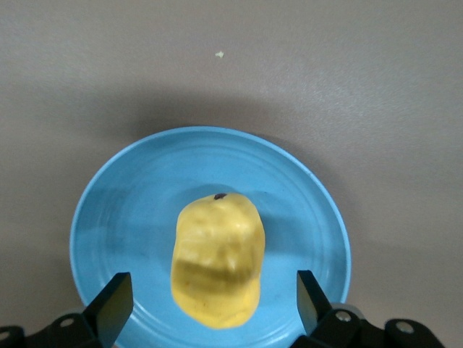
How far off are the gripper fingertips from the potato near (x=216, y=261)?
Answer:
1.1 cm
